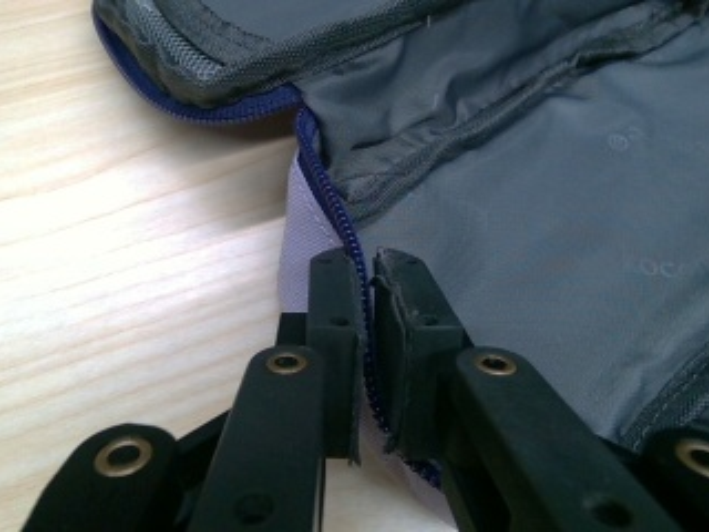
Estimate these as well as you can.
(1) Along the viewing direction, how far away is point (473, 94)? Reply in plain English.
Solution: In camera coordinates, point (473, 94) has a depth of 5.8 inches.
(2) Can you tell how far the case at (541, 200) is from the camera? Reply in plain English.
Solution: The distance from the camera to the case at (541, 200) is 5.7 inches.
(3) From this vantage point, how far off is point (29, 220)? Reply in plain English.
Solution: The range from the camera to point (29, 220) is 5.2 inches.
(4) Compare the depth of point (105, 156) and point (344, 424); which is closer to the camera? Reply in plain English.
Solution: Point (105, 156) and point (344, 424) differ in depth, and the closer of them is point (344, 424).
